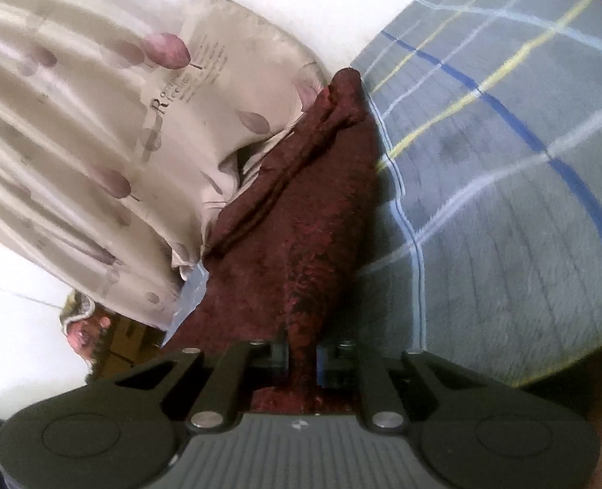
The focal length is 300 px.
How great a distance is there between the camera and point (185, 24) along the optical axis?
1.668ft

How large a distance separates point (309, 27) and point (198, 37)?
244mm

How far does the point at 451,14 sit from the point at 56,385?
7.177 ft

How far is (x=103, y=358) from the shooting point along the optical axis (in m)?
1.16

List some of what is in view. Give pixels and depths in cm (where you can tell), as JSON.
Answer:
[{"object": "maroon garment", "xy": [298, 238]}, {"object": "plaid bed", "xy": [509, 188], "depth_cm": 13.3}]

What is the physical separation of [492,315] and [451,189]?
0.09 metres

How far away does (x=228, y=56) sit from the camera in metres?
0.57

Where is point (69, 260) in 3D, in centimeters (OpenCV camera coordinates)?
(-112.4, 6.8, 116.9)

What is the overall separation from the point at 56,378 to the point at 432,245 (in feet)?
6.52

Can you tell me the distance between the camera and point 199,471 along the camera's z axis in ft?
0.13

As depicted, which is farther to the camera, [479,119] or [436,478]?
[479,119]

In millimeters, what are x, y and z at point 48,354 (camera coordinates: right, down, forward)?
(-1495, 643, 1253)

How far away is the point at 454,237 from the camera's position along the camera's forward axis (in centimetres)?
15.5

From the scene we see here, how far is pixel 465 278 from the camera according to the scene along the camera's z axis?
13.5 cm

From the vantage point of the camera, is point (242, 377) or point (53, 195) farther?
point (53, 195)

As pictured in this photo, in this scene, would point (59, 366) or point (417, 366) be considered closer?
point (417, 366)

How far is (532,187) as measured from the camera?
11.9cm

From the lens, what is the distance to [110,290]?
1.25 metres
